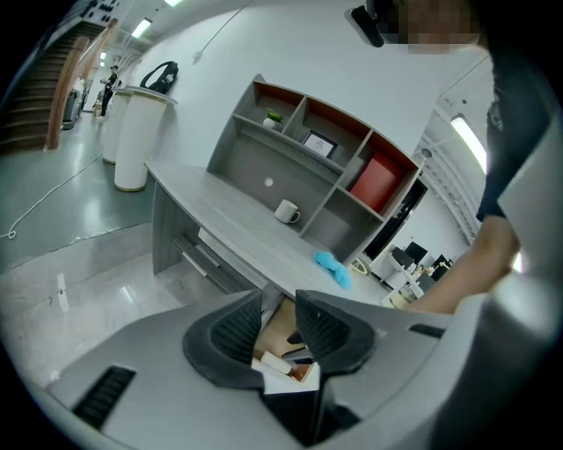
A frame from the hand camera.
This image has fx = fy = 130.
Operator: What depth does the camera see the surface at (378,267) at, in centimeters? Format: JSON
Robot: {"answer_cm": 302.0}
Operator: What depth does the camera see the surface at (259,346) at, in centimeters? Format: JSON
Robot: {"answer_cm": 29.2}
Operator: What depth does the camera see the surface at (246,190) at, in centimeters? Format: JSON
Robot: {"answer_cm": 75.6}
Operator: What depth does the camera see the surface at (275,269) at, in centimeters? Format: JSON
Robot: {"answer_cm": 32.5}
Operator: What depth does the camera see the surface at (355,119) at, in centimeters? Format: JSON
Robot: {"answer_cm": 40.8}
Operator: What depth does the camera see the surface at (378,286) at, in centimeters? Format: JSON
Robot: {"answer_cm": 272.1}
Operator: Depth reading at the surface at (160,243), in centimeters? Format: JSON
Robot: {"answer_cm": 60.5}
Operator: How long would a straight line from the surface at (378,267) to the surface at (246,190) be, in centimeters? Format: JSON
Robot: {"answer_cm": 388.2}
